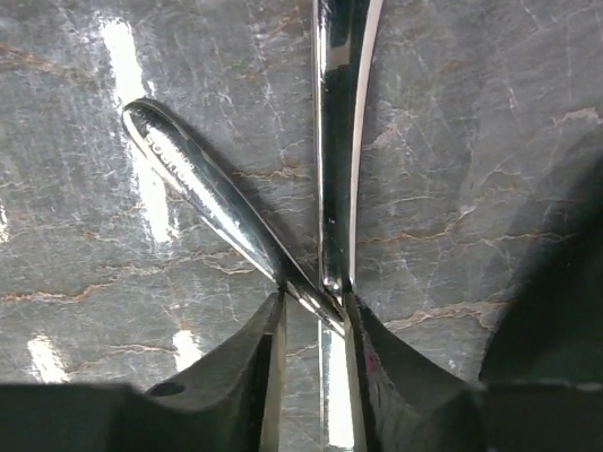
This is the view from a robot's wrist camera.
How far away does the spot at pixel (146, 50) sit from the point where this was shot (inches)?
4.8 inches.
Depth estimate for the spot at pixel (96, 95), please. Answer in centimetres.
It's 12.7 centimetres away.
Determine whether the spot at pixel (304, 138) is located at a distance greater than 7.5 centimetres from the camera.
yes
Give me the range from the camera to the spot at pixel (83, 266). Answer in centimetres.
Looks like 15.1 centimetres.
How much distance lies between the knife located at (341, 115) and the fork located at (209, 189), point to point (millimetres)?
They're about 44 millimetres apart.
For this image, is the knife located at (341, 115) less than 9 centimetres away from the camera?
no
